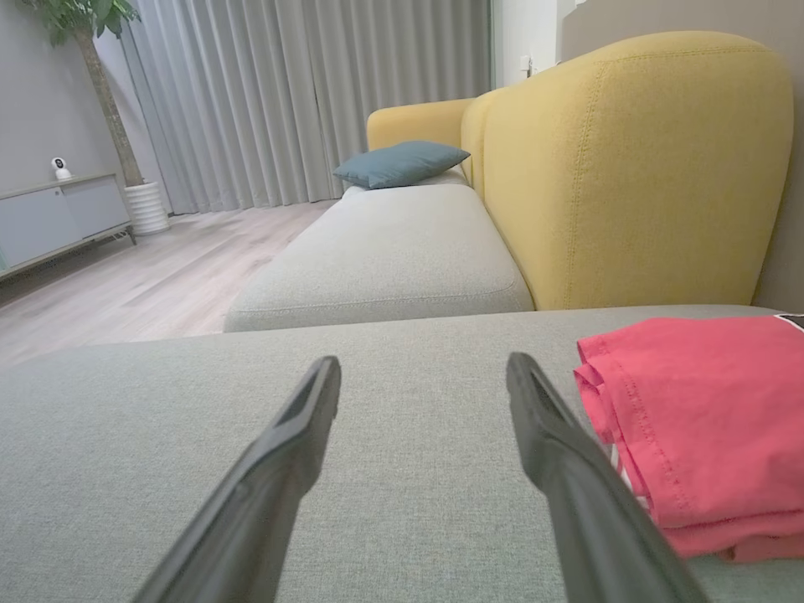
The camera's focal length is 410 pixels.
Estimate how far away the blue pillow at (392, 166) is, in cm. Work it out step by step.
Real span: about 51.1 cm
Edge pixels: (346, 180), (458, 148)
Span in pixels = sqrt((458 - 346)^2 + (180 - 148)^2) = 116 px
Distance from the camera = focal length * real span / span in pixels = 410 * 51.1 / 116 = 180.6 cm
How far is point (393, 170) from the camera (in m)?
1.677
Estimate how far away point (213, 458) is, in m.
0.321
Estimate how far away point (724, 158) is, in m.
0.516
